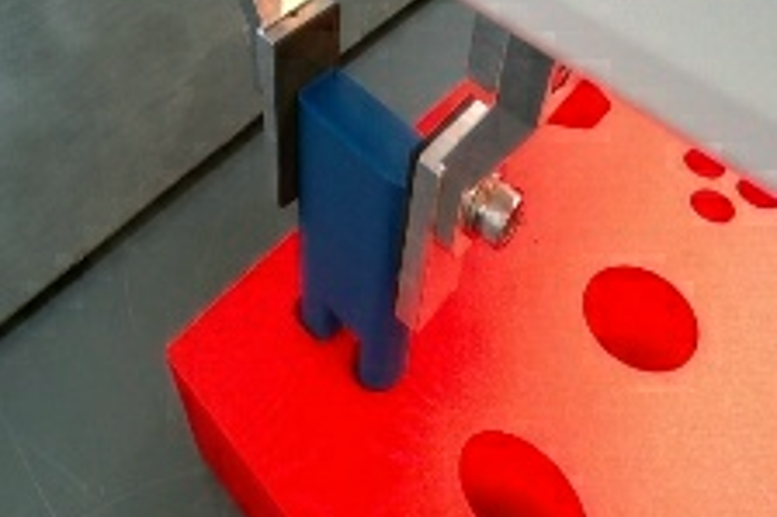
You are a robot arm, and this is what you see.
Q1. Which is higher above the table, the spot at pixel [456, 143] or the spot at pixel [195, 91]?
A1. The spot at pixel [456, 143].

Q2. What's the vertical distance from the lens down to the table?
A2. 18.8 cm.

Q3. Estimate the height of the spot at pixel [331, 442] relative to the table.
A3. 4.8 cm.

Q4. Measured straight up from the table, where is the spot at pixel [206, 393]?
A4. 4.8 cm.

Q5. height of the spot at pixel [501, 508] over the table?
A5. 2.6 cm.

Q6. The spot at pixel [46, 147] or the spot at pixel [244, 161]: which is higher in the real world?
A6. The spot at pixel [46, 147].

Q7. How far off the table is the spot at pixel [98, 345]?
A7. 0.0 cm.

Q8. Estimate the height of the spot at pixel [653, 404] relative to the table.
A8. 4.9 cm.

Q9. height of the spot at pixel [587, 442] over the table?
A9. 4.9 cm.

